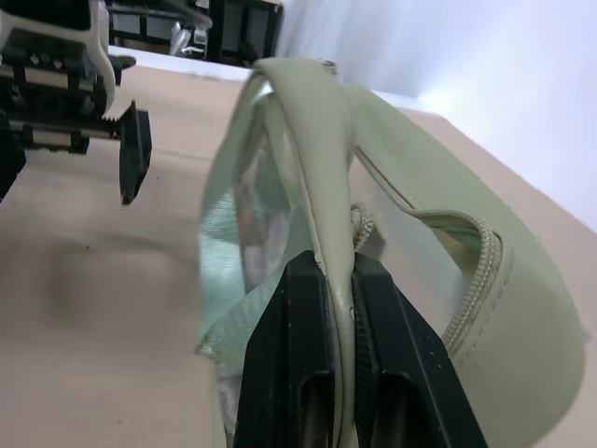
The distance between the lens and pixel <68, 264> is 26.9 cm.
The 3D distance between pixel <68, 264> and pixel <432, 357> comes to 28.1 cm.
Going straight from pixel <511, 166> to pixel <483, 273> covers 73.2 cm.
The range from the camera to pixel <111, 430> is 19.2 cm.
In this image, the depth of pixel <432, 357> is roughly 6.2 cm.
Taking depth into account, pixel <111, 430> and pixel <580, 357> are 21.0 cm apart.
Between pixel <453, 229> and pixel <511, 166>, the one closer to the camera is pixel <453, 229>.
